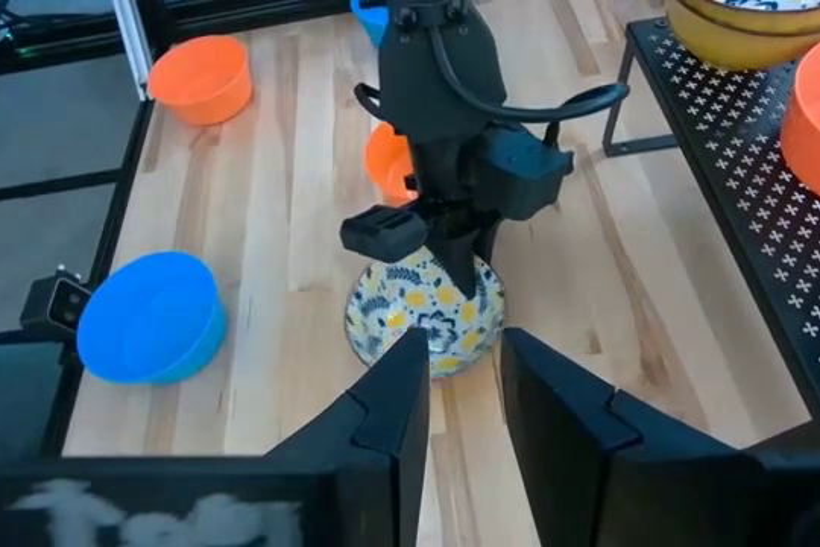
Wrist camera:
**Question:** Is the cream patterned mini bowl near <406, 295> within 4.6 cm of the gripper's line of approach? (yes/no)
**Answer:** No

**Question:** To grab the blue bowl near <152, 319>, do I steer left or right?
**Answer:** To center on the blue bowl near <152, 319>, the arm must translate left.

**Question:** Distance the end effector must still advance to come level with the blue bowl near <152, 319>?
**Answer:** Along the tool axis, the blue bowl near <152, 319> sits beyond the tool tip by 31.0 cm.

**Question:** How far forward of the tool tip is the cream patterned mini bowl near <406, 295>, along the tool axis?
**Answer:** Depth-wise, along the approach, the cream patterned mini bowl near <406, 295> lies in front of the fingers by 27.4 cm.

